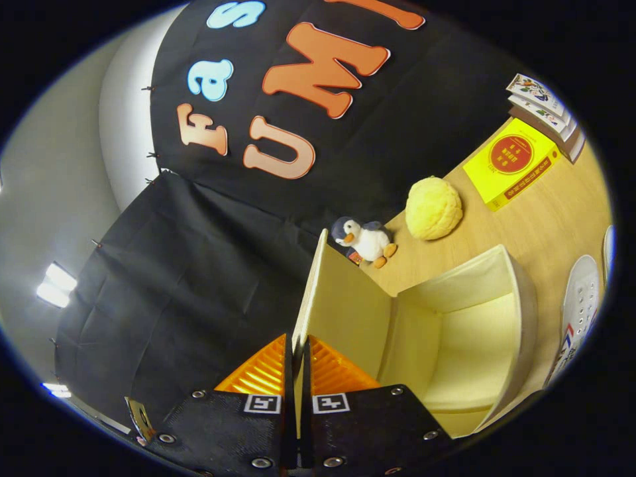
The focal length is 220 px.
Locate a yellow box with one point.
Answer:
(511, 169)

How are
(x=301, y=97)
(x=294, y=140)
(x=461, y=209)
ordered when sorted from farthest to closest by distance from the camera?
(x=294, y=140)
(x=301, y=97)
(x=461, y=209)

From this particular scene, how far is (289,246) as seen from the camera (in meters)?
1.181

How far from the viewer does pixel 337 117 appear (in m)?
0.629

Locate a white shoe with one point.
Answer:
(580, 305)

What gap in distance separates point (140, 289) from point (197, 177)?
2.451ft

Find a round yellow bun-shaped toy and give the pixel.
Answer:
[433,207]

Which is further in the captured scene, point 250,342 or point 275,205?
point 275,205

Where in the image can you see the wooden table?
[534,218]

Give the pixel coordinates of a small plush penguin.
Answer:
(364, 240)

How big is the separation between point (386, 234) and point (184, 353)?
994 millimetres

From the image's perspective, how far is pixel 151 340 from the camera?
2.065 feet

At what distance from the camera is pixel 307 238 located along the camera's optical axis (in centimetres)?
121.1

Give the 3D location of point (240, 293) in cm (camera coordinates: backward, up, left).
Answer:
(-95.4, -29.7, 36.6)

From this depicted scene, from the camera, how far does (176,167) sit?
3.266 feet

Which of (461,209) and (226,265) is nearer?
(461,209)

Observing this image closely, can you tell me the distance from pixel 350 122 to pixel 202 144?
68.0 centimetres

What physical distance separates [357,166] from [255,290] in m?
0.790

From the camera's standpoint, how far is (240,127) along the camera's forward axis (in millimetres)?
727

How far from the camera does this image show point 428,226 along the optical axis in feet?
1.603

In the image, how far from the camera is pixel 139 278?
73.1 cm

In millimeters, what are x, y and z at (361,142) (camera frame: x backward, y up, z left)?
(-697, 390, -161)

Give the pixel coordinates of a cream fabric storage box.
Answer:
(518, 311)
